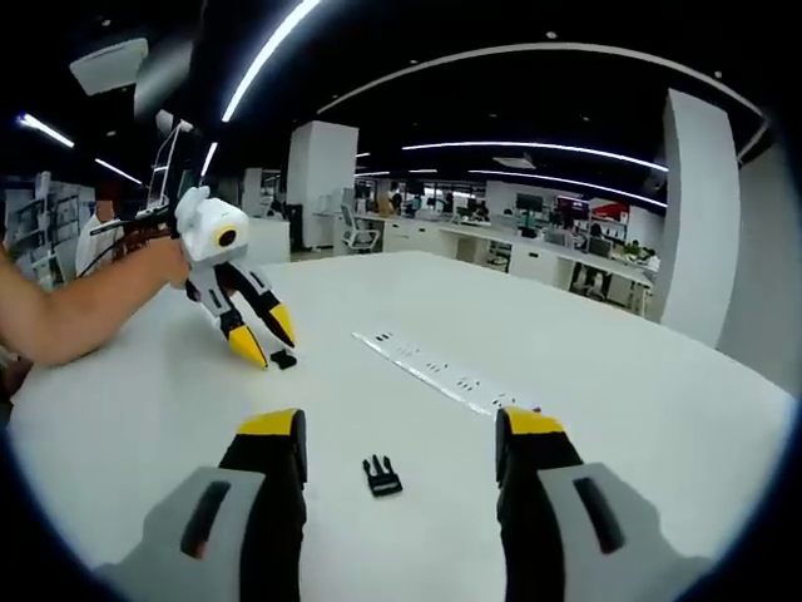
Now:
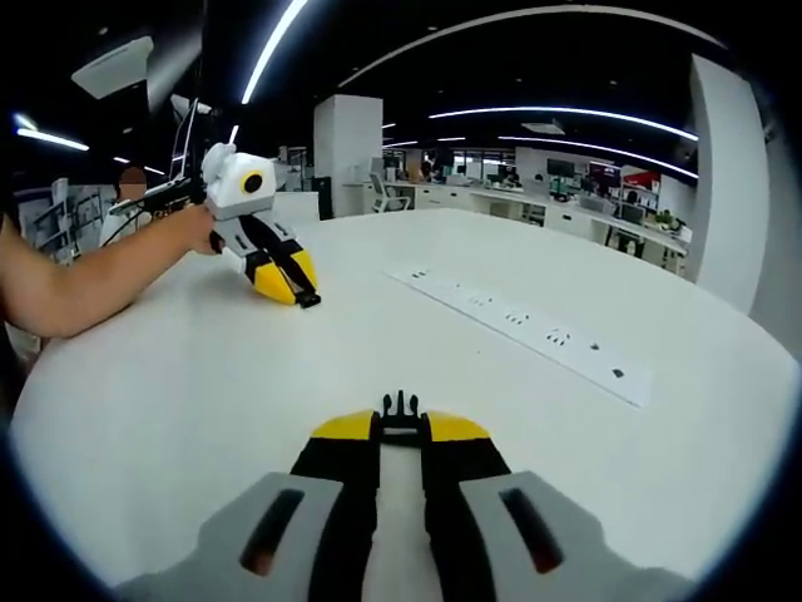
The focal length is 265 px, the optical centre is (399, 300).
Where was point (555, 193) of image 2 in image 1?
[523, 227]
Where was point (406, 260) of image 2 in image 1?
[373, 317]
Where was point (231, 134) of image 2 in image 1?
[208, 153]
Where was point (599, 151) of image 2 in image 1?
[568, 184]
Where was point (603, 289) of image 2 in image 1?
[560, 343]
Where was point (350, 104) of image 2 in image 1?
[326, 132]
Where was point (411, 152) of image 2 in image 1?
[383, 182]
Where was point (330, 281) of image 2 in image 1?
[301, 340]
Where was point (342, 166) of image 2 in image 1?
[314, 194]
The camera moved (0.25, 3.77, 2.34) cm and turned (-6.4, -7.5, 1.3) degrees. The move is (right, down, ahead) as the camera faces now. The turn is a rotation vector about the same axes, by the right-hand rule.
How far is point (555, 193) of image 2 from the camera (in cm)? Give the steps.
Match in image 1: (523, 227)
Lens distortion: too large to triangulate
Estimated depth: about 384.8 cm
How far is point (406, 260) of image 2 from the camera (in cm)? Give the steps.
Match in image 1: (373, 317)
Lens distortion: small
Without the rotation = (373, 317) rotated by (6.4, 7.5, -1.3) degrees = (408, 288)
Shift in y = 288 - 260 = 28 px
Pixels from centre = 288 - 300 = -12 px
Depth = (focal length * move down - pixels from centre * move ahead) / shift = (265 * 3.77 - (-12) * 2.34) / 28 = (999.05 - (-28.08)) / 28 = 1027.13 / 28 = 36.7 cm
